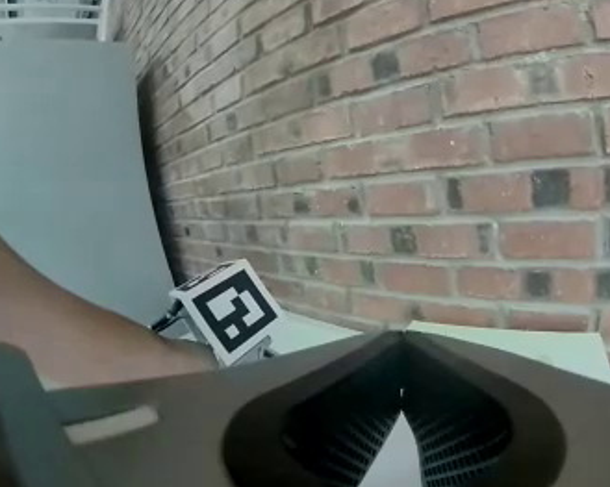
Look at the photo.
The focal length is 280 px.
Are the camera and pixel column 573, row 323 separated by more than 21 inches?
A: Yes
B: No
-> B
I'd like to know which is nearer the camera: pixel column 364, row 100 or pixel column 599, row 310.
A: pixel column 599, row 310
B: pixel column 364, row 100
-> A
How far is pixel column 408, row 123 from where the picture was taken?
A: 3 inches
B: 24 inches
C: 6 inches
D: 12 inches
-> D
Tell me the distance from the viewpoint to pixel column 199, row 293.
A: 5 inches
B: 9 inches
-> B
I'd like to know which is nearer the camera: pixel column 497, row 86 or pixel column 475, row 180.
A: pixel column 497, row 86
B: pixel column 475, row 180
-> A
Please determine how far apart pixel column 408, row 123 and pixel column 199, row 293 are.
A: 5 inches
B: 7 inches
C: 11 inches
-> C
